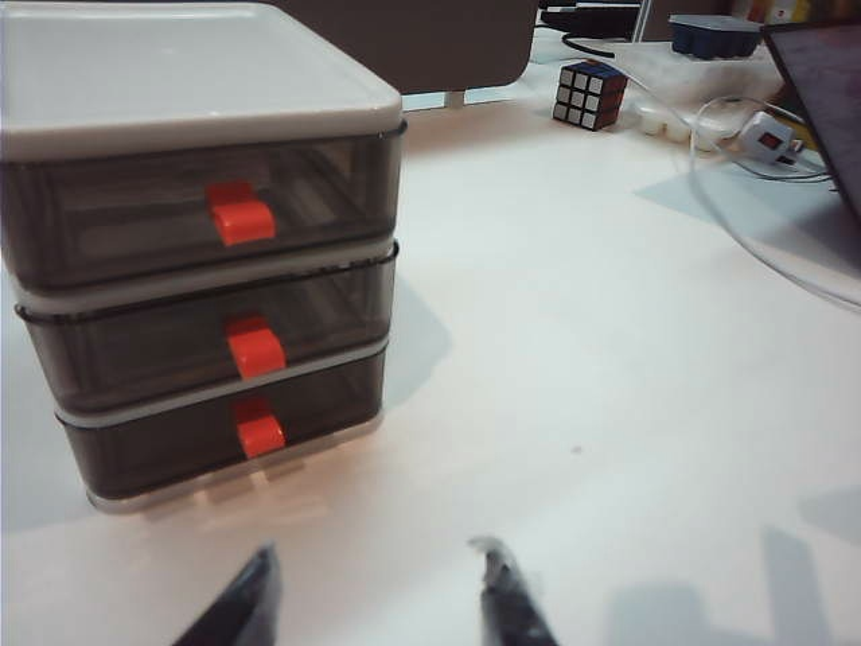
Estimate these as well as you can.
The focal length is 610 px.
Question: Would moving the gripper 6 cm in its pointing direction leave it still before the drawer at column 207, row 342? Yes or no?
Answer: Yes

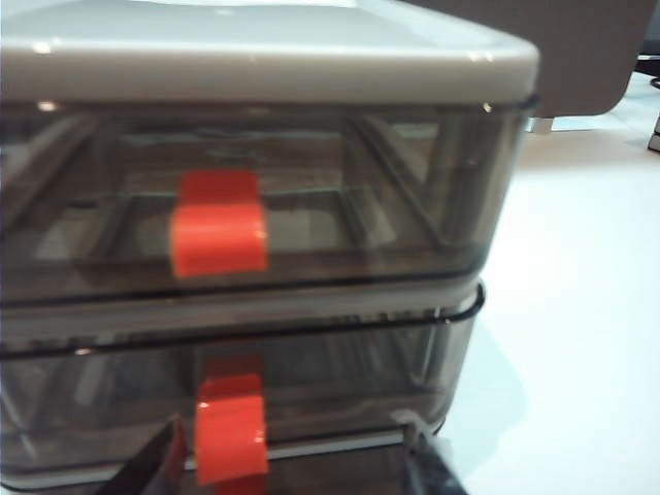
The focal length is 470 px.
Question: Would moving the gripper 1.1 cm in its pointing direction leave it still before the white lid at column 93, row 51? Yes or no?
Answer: Yes

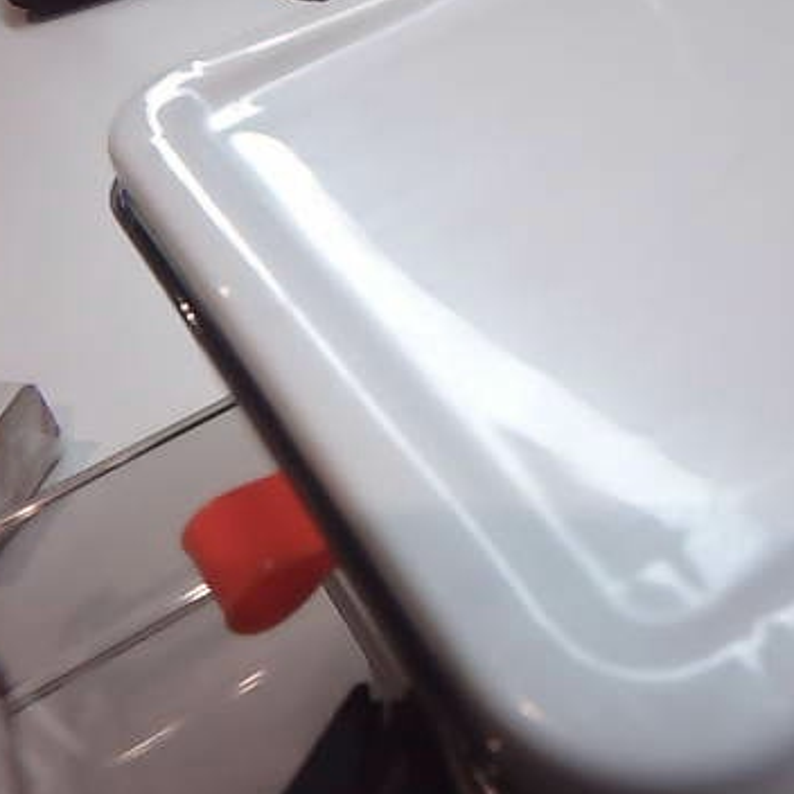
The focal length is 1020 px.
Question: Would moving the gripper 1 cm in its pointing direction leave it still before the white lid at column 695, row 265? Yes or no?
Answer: Yes

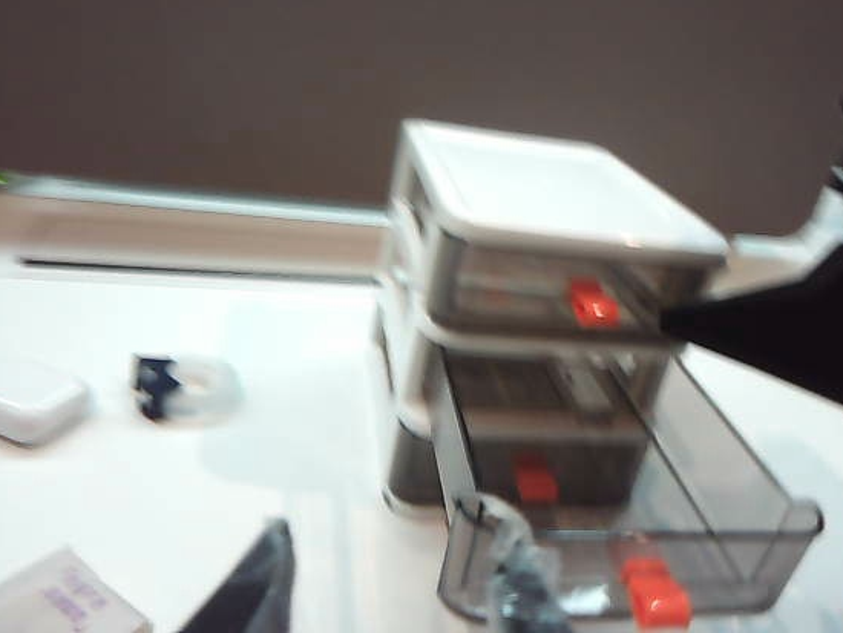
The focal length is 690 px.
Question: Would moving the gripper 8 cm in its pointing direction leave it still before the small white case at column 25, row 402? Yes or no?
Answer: Yes

